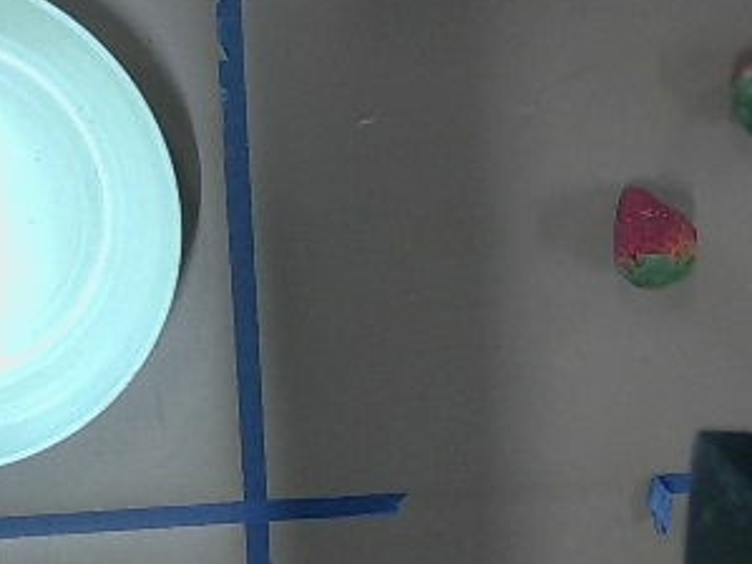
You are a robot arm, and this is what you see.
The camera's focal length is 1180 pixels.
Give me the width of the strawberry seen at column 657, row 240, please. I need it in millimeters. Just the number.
29
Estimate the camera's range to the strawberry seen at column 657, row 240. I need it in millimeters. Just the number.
443
